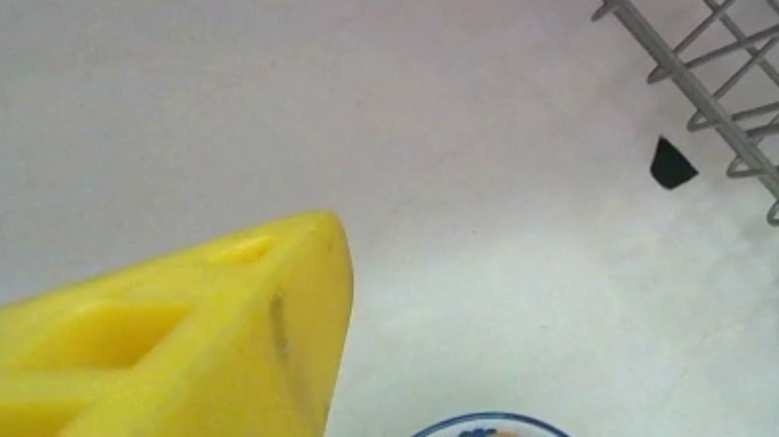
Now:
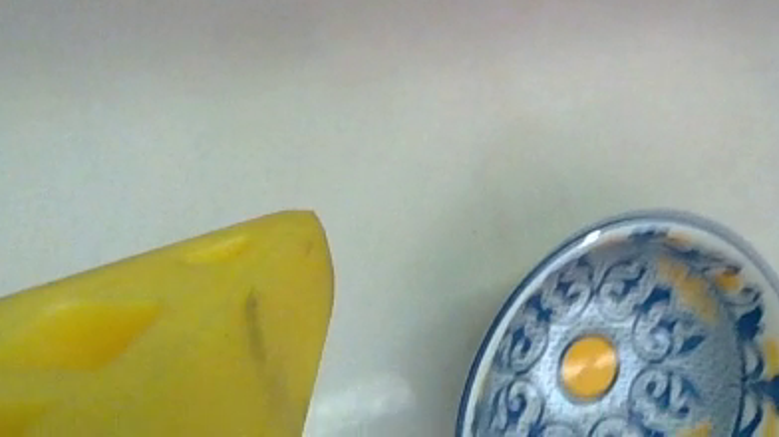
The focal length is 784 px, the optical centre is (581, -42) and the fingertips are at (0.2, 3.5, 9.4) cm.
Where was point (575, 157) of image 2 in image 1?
[432, 365]
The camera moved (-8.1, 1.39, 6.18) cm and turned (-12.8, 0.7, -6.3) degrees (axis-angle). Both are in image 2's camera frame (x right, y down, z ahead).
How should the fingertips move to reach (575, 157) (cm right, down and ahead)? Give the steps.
Match in image 1: (432, 365)
Lens distortion: small
With the camera's turn undone = (432, 365) rotated by (12.8, -0.7, 6.3) degrees = (403, 147)
Shift in x = 403 - 575 = -172 px
Pixels from centre = 403 - 581 = -178 px
Depth = (focal length · move right - pixels from centre · move ahead) / shift = (784 · (-8.1) - (-178) · 6.18) / (-172) = (-6350.4 - (-1100.04)) / (-172) = -5250.36 / (-172) = 30.5 cm
Right of the camera = (x - centre x) · depth / focal length = (575 - 581) · 30.5 / 784 = -0.2 cm
Down from the camera = (y - centre y) · depth / focal length = (157 - (-42)) · 30.5 / 784 = 7.7 cm
From the fingertips = (right, down, depth) - fingertips = (-0.2, 7.7, 30.5) - (0.2, 3.5, 9.4) = (-0.4, 4.2, 21.1) cm
Is that point where the fingertips would close? no
